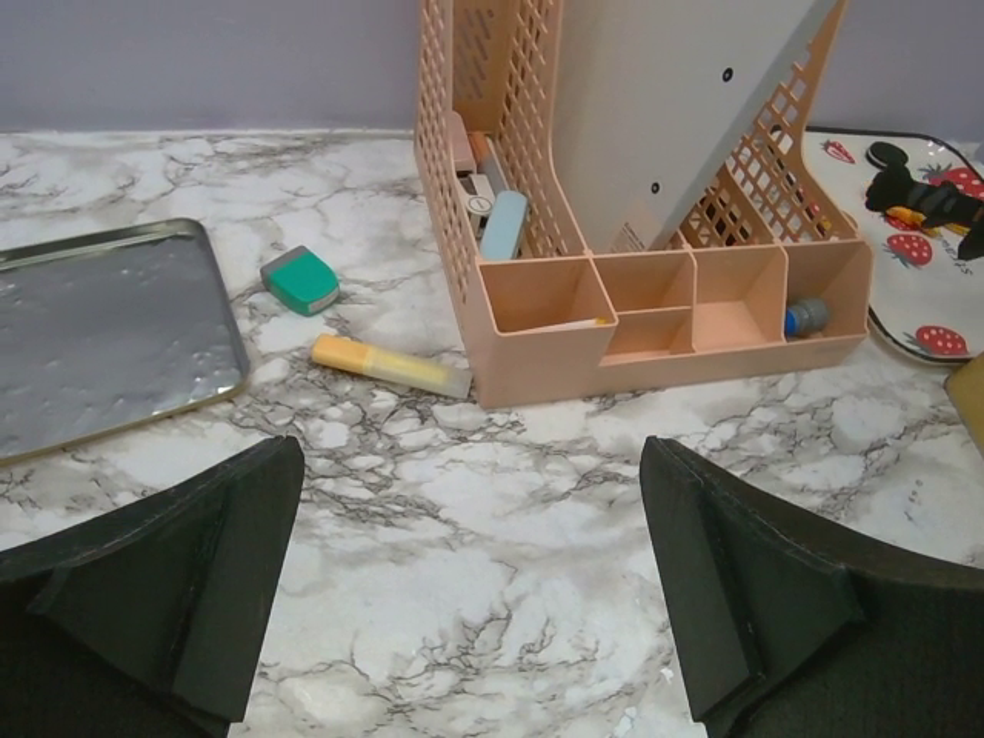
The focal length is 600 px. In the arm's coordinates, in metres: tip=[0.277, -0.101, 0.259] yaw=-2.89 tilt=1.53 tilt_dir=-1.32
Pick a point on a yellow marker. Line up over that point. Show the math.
Yellow marker: at (332, 352)
Going straight down, the gripper lands at: (424, 669)
Gap right in the image ≈ -0.082 m
Gap up in the image ≈ 0.205 m
Image right, in the arm's axes = (cos(yaw), sin(yaw)) = (cos(-2.89), sin(-2.89)) = (-0.969, -0.249)
Image up, in the arm's axes = (-sin(yaw), cos(yaw)) = (0.249, -0.969)
Move = gap right * image right + gap up * image up = -0.082 * (-0.969, -0.249) + 0.205 * (0.249, -0.969) = (0.131, -0.178) m
Goal = tip + move = (0.277, -0.101) + (0.131, -0.178) = (0.408, -0.279) m
Distance to move = sqrt(0.131^2 + (-0.178)^2) = 0.221 m
Lined up before the move (within 0.02 m)? 0.221 >= 0.02, so no
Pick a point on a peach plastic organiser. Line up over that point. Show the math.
Peach plastic organiser: at (723, 269)
Going straight down, the gripper lands at: (424, 669)
Gap right in the image ≈ 0.211 m
Gap up in the image ≈ 0.279 m
Image right, in the arm's axes = (cos(yaw), sin(yaw)) = (cos(-2.89), sin(-2.89)) = (-0.969, -0.249)
Image up, in the arm's axes = (-sin(yaw), cos(yaw)) = (0.249, -0.969)
Move = gap right * image right + gap up * image up = 0.211 * (-0.969, -0.249) + 0.279 * (0.249, -0.969) = (-0.135, -0.323) m
Goal = tip + move = (0.277, -0.101) + (-0.135, -0.323) = (0.142, -0.424) m
Distance to move = sqrt((-0.135)^2 + (-0.323)^2) = 0.350 m
Lined up before the move (within 0.02 m)? 0.350 >= 0.02, so no
